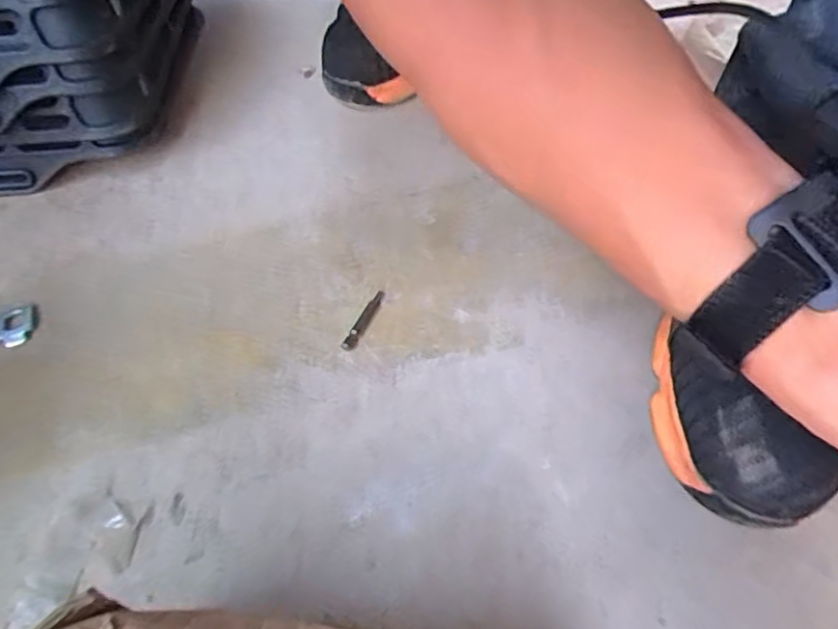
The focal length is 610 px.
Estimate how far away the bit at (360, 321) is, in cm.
39.7
